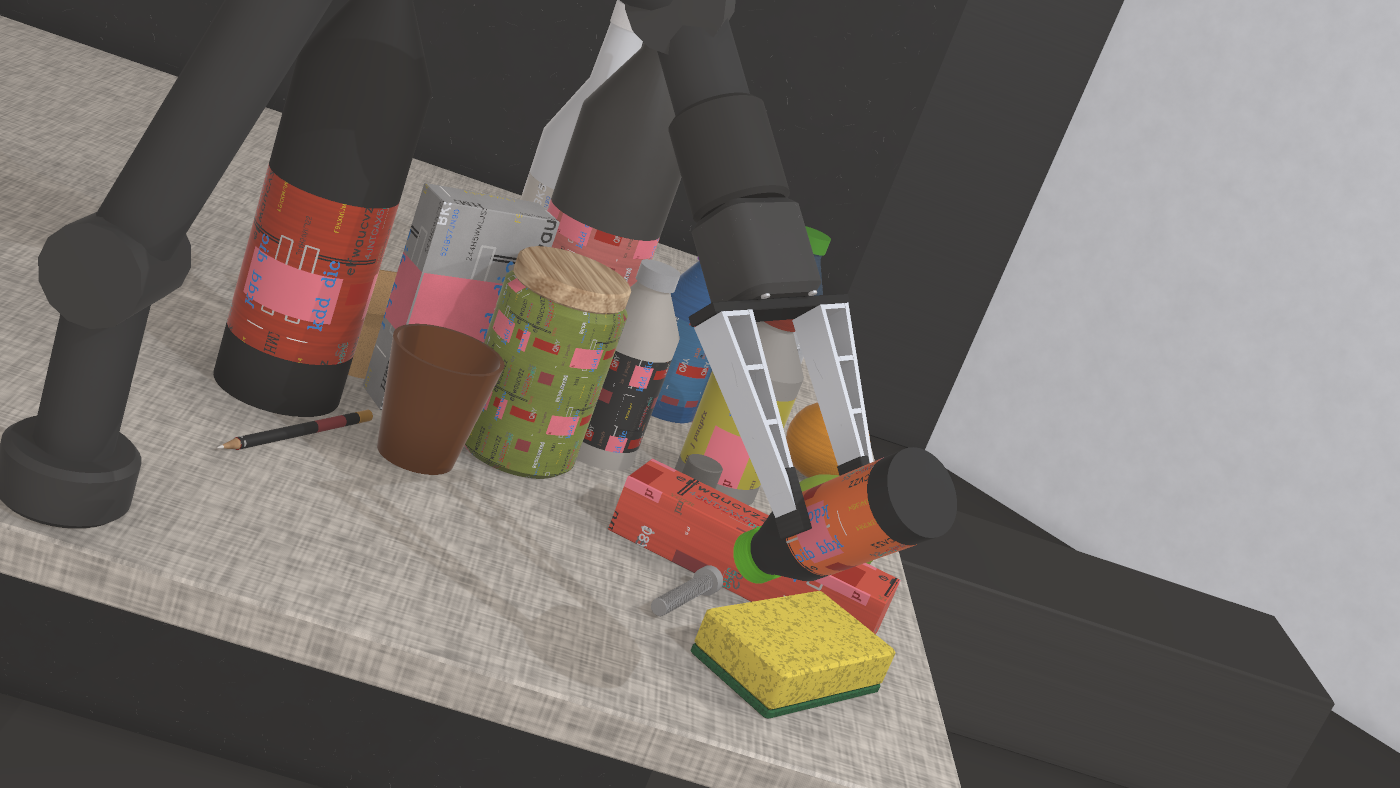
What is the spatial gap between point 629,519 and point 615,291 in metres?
0.156

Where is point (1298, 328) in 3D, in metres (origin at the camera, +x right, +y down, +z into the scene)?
(1.295, -0.142, 3.455)

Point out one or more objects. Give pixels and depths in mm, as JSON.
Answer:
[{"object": "jar", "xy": [548, 360], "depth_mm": 1082}, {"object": "cup", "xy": [434, 396], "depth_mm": 1040}]

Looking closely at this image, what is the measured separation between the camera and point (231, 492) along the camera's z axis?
960 mm

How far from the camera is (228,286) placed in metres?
1.249

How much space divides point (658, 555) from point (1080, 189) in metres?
2.878

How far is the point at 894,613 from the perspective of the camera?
3.709ft

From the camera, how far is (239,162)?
5.047 ft

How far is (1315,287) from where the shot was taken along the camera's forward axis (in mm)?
3427

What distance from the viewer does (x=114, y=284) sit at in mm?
812

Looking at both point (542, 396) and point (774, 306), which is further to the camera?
point (542, 396)

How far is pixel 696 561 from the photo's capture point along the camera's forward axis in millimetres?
1075

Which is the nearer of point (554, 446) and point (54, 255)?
point (54, 255)

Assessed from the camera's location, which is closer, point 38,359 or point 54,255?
point 54,255

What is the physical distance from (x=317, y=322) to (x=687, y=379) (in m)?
0.347

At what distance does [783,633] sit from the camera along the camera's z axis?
38.28 inches

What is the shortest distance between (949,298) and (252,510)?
3.098 m

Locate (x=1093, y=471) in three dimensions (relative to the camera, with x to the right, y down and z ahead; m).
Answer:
(0.929, 0.183, 3.769)
